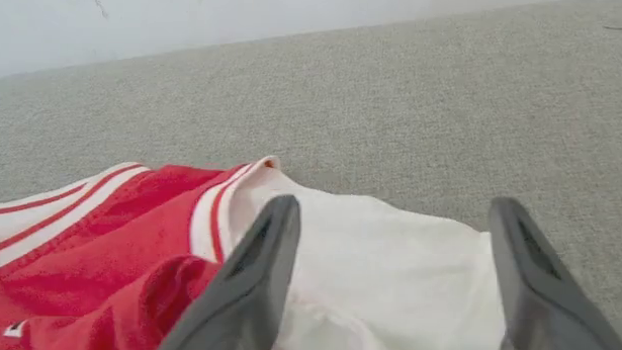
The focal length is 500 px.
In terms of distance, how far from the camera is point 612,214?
194mm

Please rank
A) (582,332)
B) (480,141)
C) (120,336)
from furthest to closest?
(480,141), (120,336), (582,332)

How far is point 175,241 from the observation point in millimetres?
203

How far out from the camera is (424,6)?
494 mm

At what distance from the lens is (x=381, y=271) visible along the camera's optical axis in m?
0.18

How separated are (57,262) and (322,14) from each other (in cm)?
37.4

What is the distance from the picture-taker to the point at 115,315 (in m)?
0.16

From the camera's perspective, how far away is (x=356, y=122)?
0.905 feet

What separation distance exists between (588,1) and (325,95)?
0.23 m

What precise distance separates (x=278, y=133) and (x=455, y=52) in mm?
134

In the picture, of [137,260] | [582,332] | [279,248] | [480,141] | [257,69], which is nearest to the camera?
[582,332]

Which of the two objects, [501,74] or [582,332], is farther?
[501,74]

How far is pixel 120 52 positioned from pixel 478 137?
45.4 cm

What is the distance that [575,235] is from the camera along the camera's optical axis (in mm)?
191

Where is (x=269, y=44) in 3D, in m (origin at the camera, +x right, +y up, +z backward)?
(-0.032, 0.102, -0.395)

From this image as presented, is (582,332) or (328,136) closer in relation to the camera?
(582,332)

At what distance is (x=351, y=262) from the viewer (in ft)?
0.60

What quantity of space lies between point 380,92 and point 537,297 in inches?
9.00

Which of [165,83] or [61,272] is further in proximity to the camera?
[165,83]

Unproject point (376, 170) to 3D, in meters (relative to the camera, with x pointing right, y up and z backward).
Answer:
(0.032, 0.002, -0.243)

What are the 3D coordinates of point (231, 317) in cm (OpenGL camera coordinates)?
(-1.2, -2.2, -8.1)

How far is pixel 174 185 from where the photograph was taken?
239 mm

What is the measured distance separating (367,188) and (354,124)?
5.3cm
